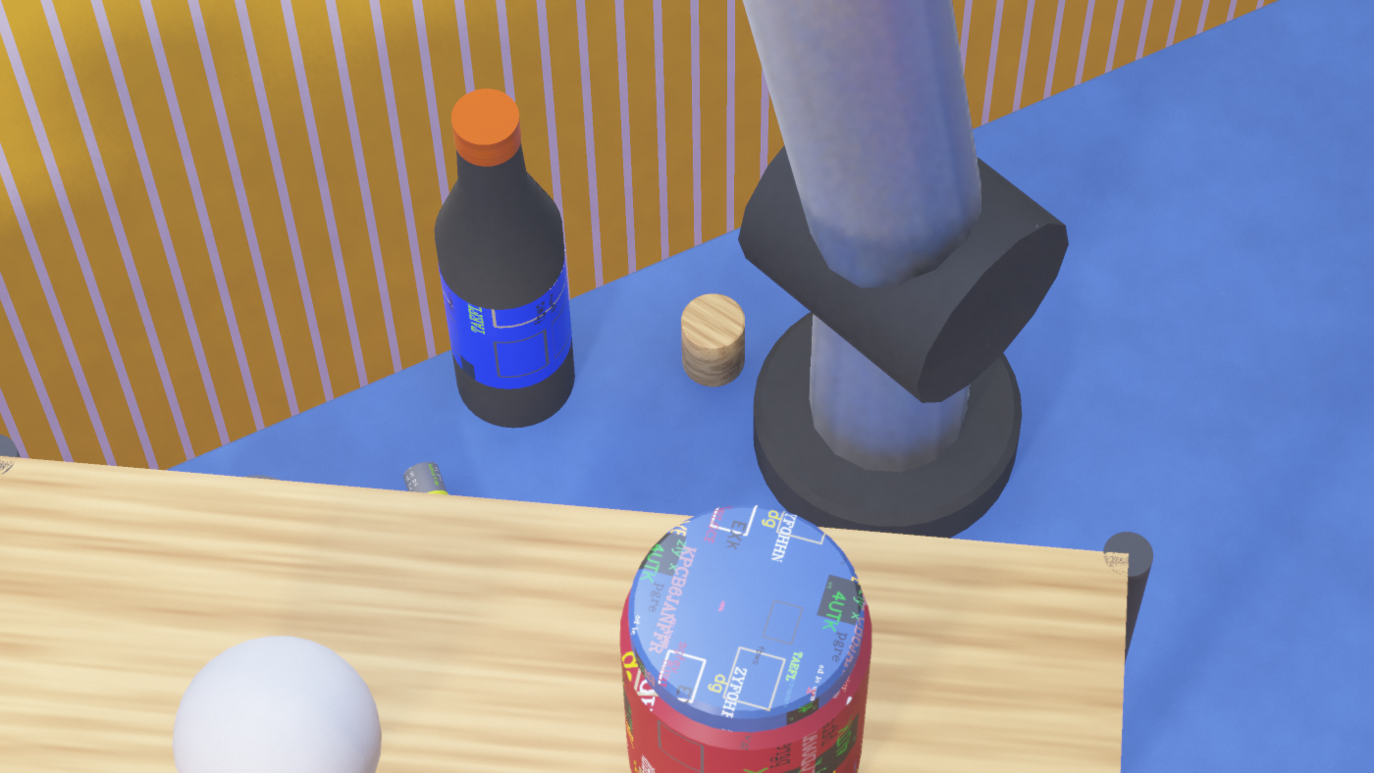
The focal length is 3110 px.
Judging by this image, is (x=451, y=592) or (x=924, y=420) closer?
(x=451, y=592)

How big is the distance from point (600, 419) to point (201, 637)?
1.429ft

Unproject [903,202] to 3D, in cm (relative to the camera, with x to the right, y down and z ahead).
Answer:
(8.8, -7.5, 126.6)

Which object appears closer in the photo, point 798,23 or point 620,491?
point 798,23

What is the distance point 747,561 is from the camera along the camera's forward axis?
1.03 m

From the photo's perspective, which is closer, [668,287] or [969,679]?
[969,679]

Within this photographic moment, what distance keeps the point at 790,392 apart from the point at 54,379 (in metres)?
0.74

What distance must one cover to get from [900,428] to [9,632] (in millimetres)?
475

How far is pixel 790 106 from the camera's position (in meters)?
1.20

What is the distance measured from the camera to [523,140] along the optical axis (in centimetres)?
211.5

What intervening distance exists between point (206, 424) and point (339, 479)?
2.301 feet

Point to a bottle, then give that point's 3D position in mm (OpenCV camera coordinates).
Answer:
(502, 272), at (-85, -53, 1433)

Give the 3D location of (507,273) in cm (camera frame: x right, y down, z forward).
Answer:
(-8.3, -5.2, 143.4)

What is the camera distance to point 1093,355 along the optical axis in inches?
62.00

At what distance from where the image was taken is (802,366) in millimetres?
1533

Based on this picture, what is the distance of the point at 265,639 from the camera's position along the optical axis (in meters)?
1.09

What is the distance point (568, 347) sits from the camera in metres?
1.53

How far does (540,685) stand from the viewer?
1.14 meters
